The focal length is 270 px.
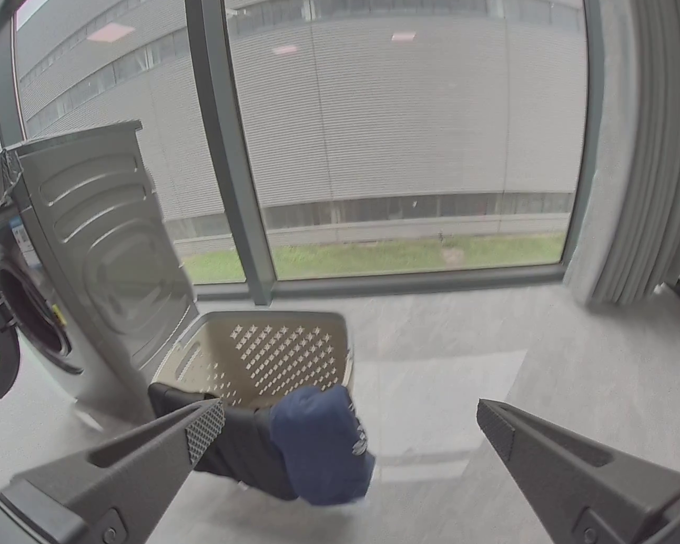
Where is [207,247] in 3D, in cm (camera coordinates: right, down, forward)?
(-62.5, -11.3, 122.1)

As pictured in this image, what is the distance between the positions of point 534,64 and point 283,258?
1.33 metres

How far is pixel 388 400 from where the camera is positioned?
746mm

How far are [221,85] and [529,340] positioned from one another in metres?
1.41

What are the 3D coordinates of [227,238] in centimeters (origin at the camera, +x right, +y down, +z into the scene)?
(-51.2, -14.9, 118.9)

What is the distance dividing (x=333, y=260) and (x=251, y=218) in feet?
1.30

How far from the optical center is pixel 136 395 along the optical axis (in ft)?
1.90

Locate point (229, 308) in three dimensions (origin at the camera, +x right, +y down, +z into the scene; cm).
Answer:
(-52.1, 17.2, 123.2)

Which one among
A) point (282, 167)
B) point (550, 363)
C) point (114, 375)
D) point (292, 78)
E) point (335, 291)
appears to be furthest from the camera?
point (335, 291)

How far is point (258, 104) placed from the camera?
0.90 metres

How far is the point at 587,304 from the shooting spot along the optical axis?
3.046 ft

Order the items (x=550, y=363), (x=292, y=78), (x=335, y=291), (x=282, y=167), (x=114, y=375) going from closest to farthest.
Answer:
(x=114, y=375)
(x=550, y=363)
(x=292, y=78)
(x=282, y=167)
(x=335, y=291)

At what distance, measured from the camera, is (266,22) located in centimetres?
73.7

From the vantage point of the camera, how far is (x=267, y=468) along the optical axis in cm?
41.0

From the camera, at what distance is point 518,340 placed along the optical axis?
854 millimetres

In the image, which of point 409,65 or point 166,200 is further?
point 166,200

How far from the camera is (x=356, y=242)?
1.18 meters

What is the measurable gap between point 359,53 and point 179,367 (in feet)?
3.56

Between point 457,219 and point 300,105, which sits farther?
point 457,219

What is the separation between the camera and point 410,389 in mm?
767

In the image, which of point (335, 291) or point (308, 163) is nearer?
point (308, 163)

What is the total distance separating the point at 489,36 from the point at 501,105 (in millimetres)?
265

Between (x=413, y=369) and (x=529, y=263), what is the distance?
0.85 meters
